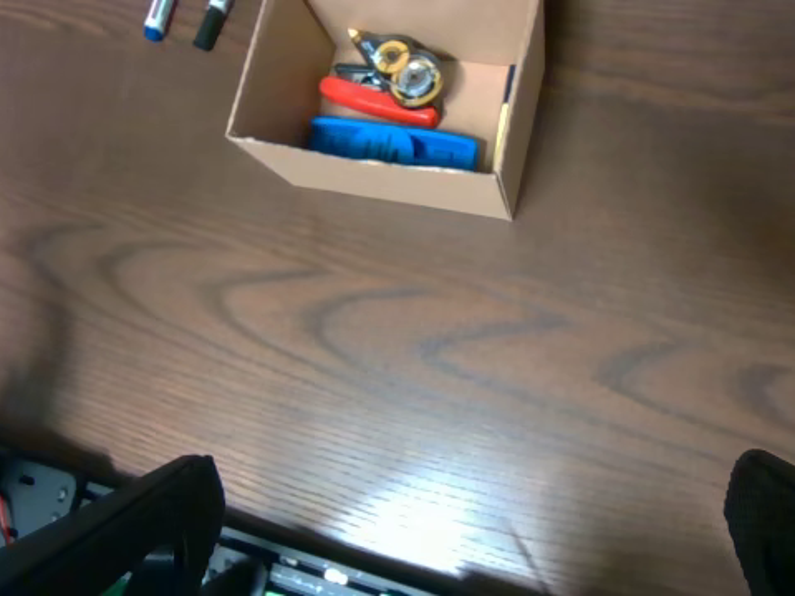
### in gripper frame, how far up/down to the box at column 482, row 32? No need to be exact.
8 centimeters up

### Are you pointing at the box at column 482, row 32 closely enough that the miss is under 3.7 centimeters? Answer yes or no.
no

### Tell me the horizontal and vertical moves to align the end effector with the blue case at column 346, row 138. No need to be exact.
10 centimeters to the left and 1 centimeter up

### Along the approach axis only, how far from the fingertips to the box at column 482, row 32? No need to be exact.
38 centimeters

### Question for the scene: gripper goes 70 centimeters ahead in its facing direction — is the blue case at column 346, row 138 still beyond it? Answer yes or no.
no

